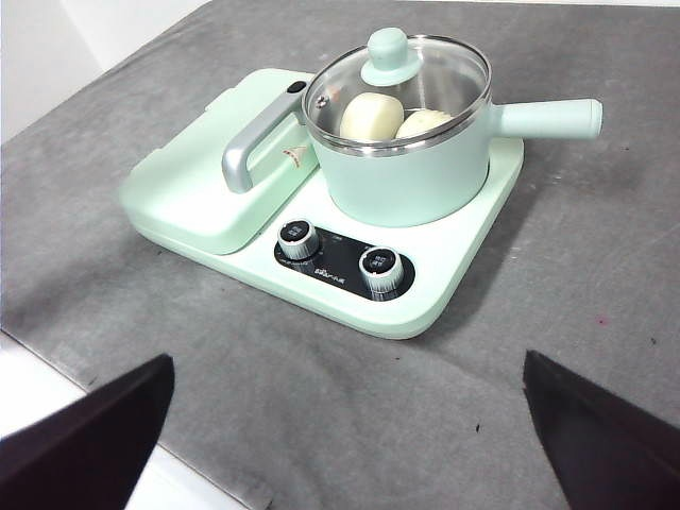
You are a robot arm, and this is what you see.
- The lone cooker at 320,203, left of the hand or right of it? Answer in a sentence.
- That's left.
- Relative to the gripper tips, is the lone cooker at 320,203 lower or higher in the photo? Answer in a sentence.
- In the photo, the lone cooker at 320,203 appears higher than the gripper tips.
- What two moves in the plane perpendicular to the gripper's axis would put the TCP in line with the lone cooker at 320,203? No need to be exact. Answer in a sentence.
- It's 3 centimeters to the left and 5 centimeters down in the gripper's frame.
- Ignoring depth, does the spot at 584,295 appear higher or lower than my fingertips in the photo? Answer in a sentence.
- In the photo, the spot at 584,295 appears higher than the fingertips.
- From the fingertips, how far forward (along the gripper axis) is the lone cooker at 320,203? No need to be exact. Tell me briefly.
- 35 centimeters.
